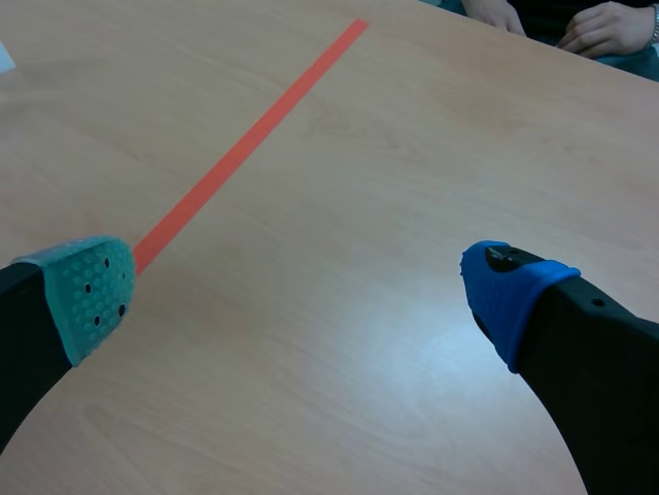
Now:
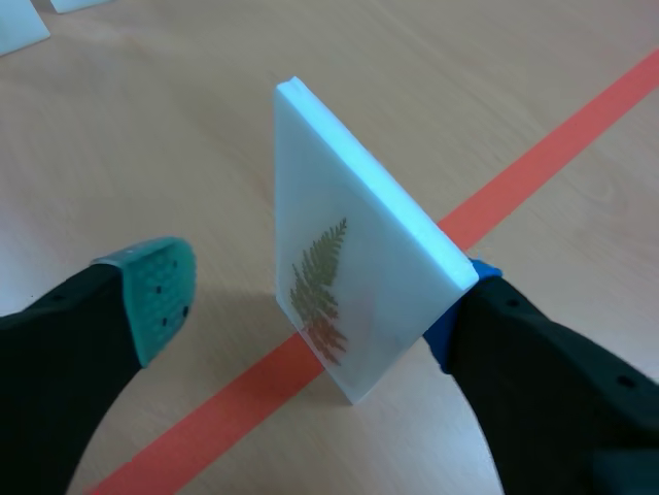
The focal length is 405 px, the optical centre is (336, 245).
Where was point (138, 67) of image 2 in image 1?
[34, 111]
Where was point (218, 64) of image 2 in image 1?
[86, 98]
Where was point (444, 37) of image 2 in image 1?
[220, 53]
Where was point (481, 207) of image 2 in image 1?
[255, 135]
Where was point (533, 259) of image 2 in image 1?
[284, 150]
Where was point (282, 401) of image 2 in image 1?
[174, 239]
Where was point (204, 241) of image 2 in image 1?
[111, 188]
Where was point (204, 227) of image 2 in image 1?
[109, 181]
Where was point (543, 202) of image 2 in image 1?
[286, 124]
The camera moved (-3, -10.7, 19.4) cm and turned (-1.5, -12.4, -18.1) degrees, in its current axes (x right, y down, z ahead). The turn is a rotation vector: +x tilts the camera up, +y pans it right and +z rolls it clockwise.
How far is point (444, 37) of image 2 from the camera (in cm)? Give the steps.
Same point in image 1: (220, 53)
Lens distortion: small
Without the rotation = (220, 53) rotated by (1.5, 12.4, 18.1) degrees = (374, 31)
Parallax in x = 374 - 444 = -70 px
Pixels from centre = 374 - 336 = 38 px
Depth = (focal length × move right - pixels from centre × move ahead) / parallax = (405 × (-3) - 38 × 19.4) / (-70) = (-1215 - 737.2) / (-70) = -1952.2 / (-70) = 27.9 cm
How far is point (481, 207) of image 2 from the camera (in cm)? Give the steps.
Same point in image 1: (255, 135)
Lens distortion: small
Without the rotation = (255, 135) rotated by (1.5, 12.4, 18.1) degrees = (382, 119)
Parallax in x = 382 - 481 = -99 px
Pixels from centre = 382 - 336 = 46 px
Depth = (focal length × move right - pixels from centre × move ahead) / parallax = (405 × (-3) - 46 × 19.4) / (-99) = (-1215 - 892.4) / (-99) = -2107.4 / (-99) = 21.3 cm
